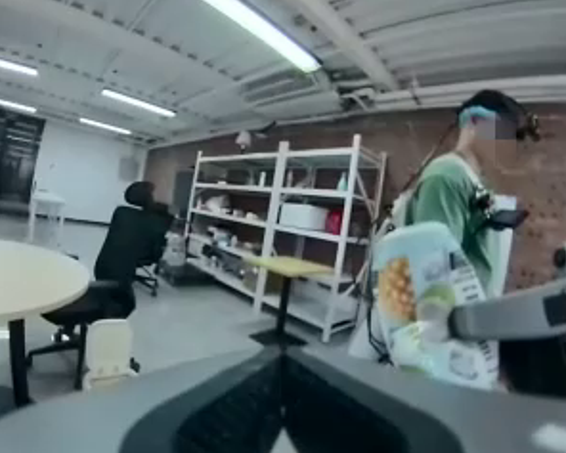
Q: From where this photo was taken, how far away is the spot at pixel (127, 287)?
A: ~1.47 m
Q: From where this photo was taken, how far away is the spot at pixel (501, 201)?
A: ~1.73 m
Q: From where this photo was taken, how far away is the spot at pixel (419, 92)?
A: ~2.33 m
